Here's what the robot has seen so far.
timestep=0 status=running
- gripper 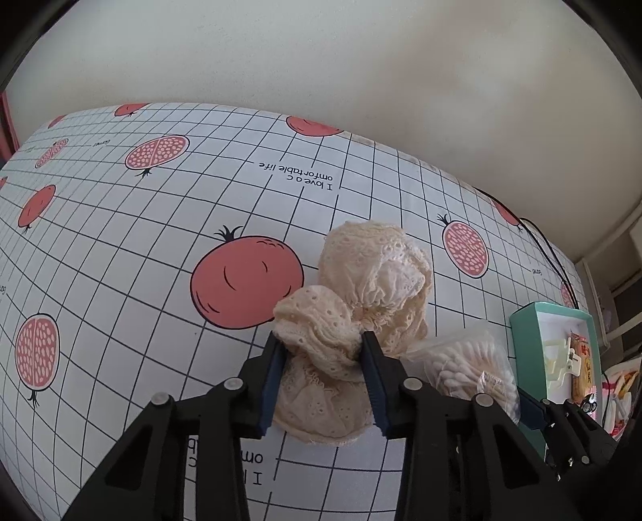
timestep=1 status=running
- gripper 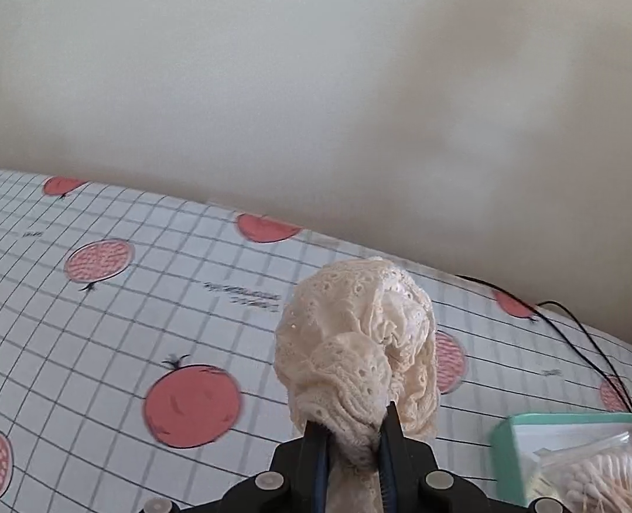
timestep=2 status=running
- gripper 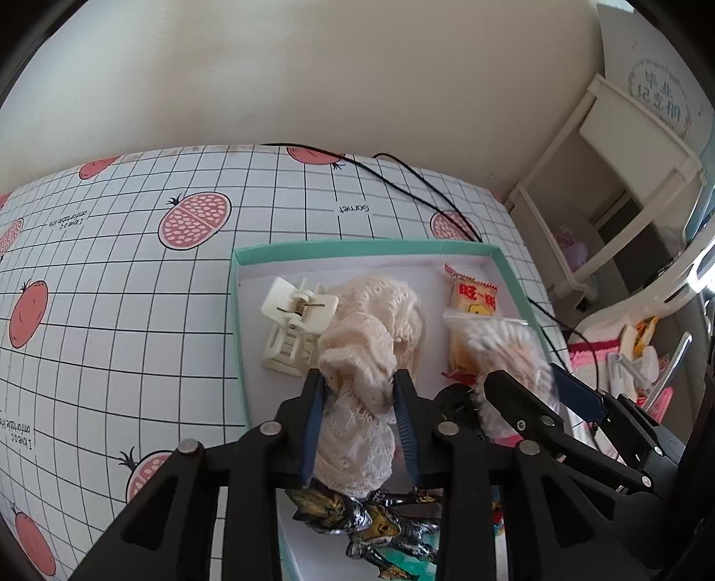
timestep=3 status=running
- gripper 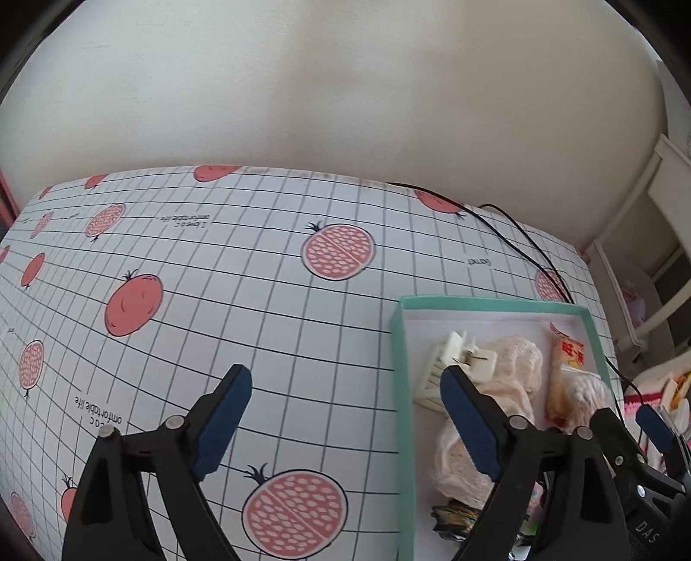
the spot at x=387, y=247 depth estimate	24.4 cm
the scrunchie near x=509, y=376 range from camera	13.3 cm
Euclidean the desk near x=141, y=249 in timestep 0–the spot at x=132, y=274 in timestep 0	2.0 cm
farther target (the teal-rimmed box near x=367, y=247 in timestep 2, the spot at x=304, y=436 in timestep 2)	The teal-rimmed box near x=367, y=247 in timestep 2
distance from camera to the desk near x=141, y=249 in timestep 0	13.6 cm
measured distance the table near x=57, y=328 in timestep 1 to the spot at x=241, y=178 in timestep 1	27.7 cm
